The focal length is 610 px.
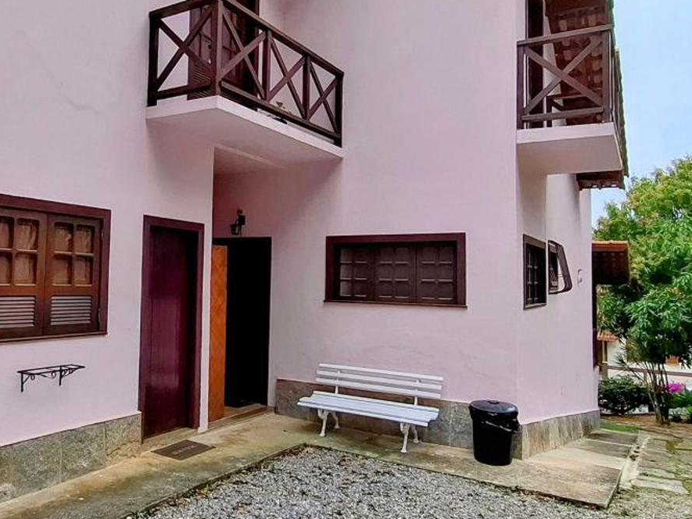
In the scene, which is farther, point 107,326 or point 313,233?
point 313,233

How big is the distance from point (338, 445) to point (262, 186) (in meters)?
3.77

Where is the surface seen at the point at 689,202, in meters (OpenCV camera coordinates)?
(10.25, -1.86, 21.50)

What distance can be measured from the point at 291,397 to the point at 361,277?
76.8 inches

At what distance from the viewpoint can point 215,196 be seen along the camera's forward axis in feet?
30.5

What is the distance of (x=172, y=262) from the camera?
22.6 feet

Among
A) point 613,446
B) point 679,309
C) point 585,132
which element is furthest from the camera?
point 679,309

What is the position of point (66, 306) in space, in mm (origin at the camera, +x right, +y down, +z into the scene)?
(-2697, 446, 5352)

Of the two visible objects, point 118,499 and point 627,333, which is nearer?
point 118,499

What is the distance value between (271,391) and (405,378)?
6.57 feet

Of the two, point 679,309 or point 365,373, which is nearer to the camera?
point 365,373

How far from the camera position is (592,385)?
45.8ft

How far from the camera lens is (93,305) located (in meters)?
5.62

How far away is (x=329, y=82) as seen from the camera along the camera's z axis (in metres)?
8.72

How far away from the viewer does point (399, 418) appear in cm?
723

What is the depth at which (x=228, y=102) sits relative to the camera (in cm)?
600

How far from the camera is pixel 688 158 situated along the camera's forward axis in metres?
30.6

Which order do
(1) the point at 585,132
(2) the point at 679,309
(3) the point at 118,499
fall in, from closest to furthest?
(3) the point at 118,499
(1) the point at 585,132
(2) the point at 679,309

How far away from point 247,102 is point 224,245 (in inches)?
115

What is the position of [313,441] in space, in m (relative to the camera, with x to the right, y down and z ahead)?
(-0.51, 2.15, 7.35)

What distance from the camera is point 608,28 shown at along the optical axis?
295 inches

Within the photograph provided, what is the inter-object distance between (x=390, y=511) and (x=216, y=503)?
58.5 inches

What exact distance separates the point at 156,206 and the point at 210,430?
2896 mm
